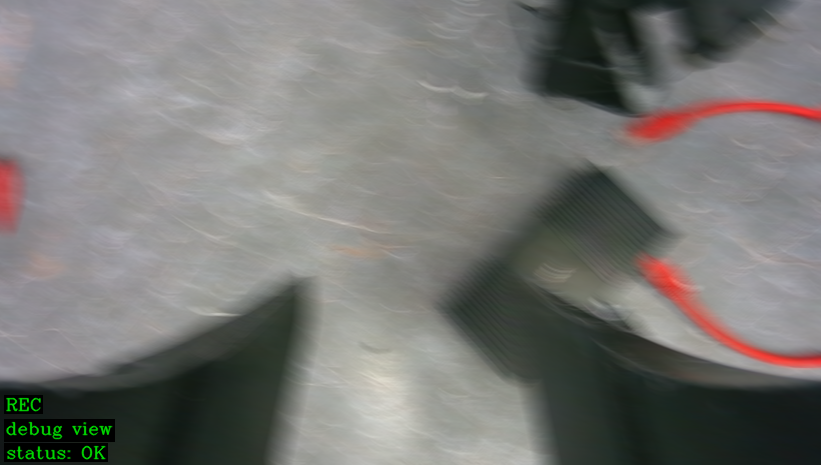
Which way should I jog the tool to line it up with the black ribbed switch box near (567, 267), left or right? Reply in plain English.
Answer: Right.
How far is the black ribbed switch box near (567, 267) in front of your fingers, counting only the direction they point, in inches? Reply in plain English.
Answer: 2.8 in along the approach axis.
